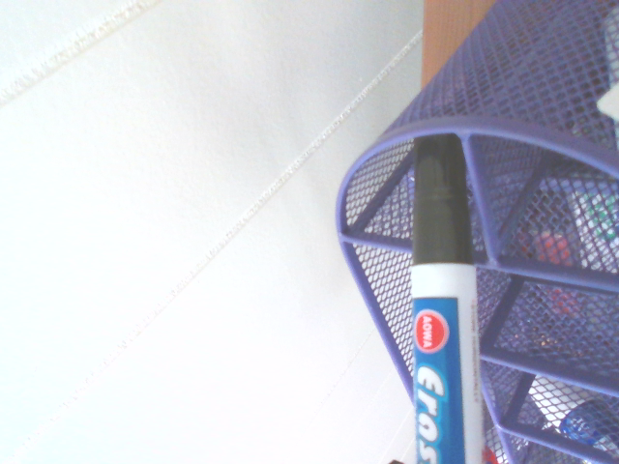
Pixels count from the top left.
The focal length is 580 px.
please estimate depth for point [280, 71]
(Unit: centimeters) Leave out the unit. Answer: 24.3
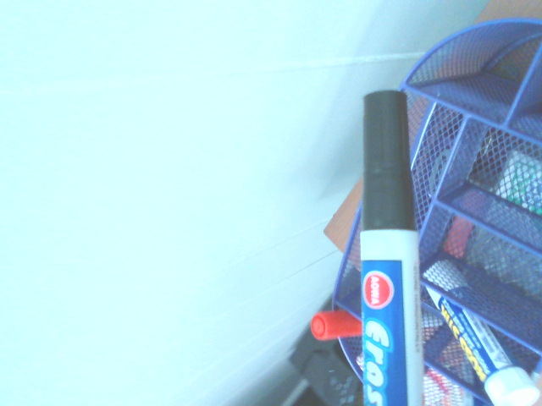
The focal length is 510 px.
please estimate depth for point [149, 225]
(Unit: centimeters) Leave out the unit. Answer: 32.0
